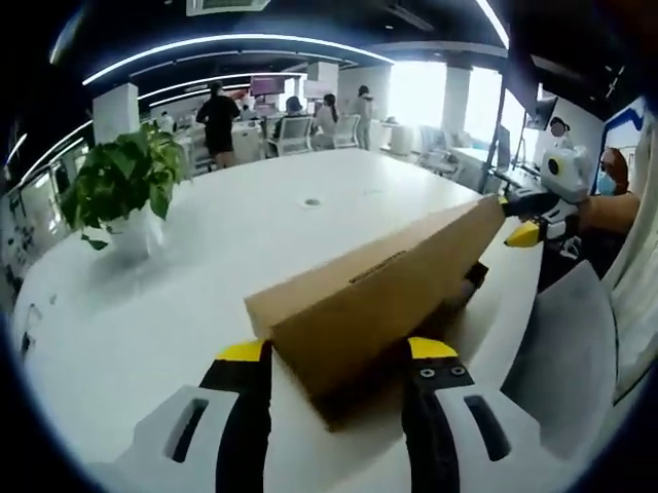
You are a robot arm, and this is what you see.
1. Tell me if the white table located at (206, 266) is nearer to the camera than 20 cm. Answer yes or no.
no
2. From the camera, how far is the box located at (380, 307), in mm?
110 mm
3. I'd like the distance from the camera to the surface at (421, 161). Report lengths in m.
2.777 m
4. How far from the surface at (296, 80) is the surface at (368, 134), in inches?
144.4 in
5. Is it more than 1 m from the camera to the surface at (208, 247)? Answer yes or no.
no
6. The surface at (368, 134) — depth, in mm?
3469 mm
